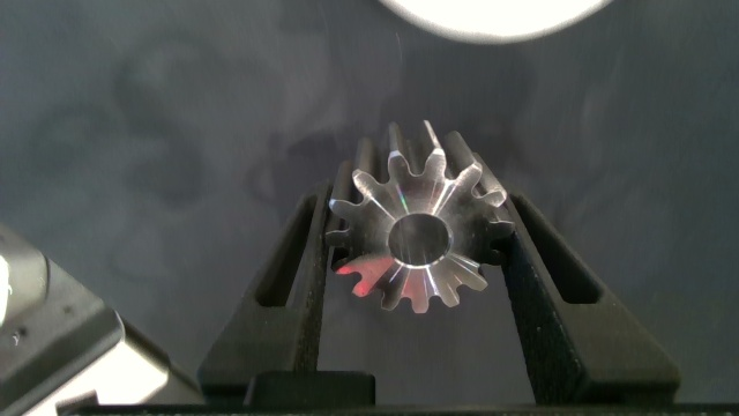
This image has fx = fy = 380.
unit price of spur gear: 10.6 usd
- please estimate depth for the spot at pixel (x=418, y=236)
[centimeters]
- 9.9 centimetres.
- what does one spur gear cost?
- 10.6 usd
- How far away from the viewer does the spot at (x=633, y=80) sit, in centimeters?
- 15.3 centimetres.
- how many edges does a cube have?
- twelve edges
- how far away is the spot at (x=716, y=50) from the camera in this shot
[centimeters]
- 14.6 centimetres.
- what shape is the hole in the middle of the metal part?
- it's round.
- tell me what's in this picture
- a shiny metal gear is held between two black gripper fingers above a dark surface, with a white rounded object at the top edge and a metallic object at the lower left.
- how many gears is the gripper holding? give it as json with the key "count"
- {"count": 1}
